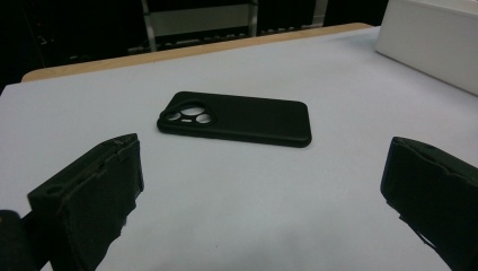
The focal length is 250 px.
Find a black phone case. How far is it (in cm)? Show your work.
Location: (263, 121)
Opposite edges: (165, 110), (309, 125)
Span in the image = sqrt((309 - 165)^2 + (125 - 110)^2) = 145 px
True span ≈ 15.9 cm
Depth = focal length * true span / span in the image = 250 * 15.9 / 145 = 27.4 cm
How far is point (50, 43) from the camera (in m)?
1.327
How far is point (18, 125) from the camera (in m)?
0.264
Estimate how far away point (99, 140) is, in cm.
24.9
